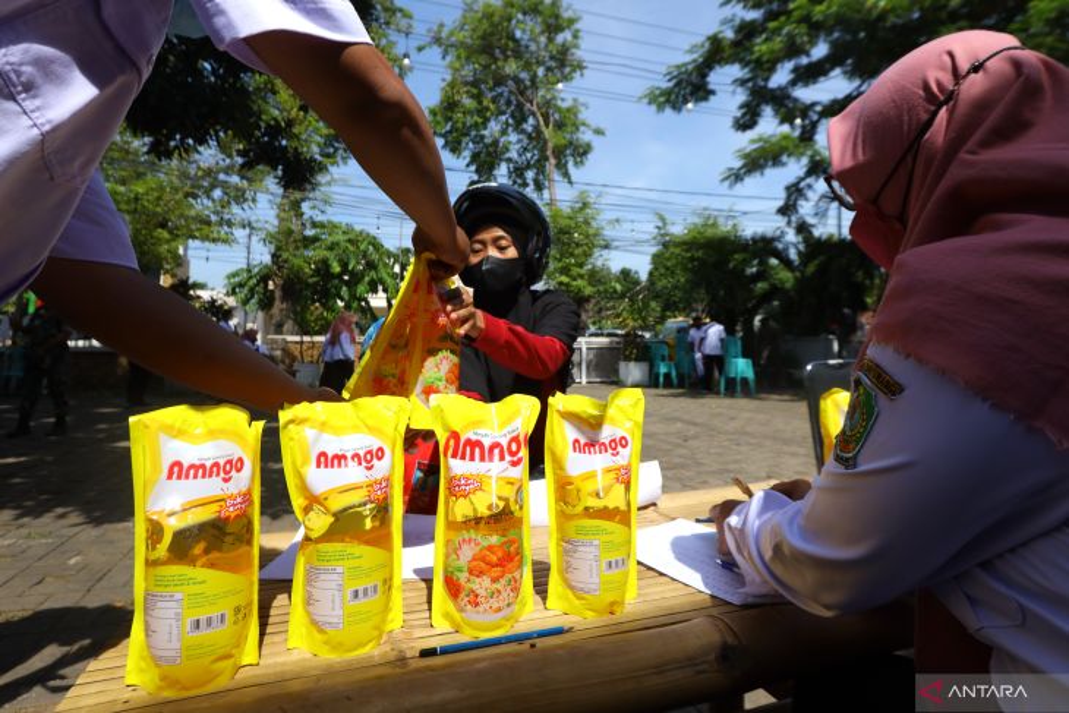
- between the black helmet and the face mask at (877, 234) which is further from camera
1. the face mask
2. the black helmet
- 2
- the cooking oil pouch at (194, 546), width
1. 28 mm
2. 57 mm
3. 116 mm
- 3
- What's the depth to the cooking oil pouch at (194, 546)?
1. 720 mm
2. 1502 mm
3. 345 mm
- 1
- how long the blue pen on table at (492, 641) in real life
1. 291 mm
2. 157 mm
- 2
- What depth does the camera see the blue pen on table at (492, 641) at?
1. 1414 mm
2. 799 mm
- 2
